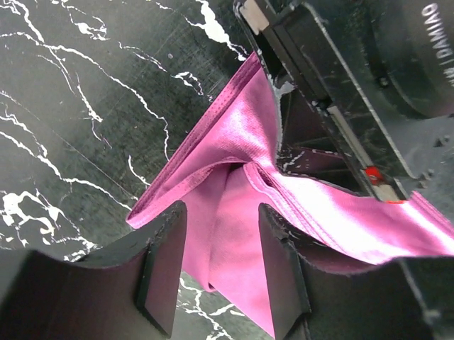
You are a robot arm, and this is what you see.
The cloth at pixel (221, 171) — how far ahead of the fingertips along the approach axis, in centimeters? Approx. 4.5 centimeters.
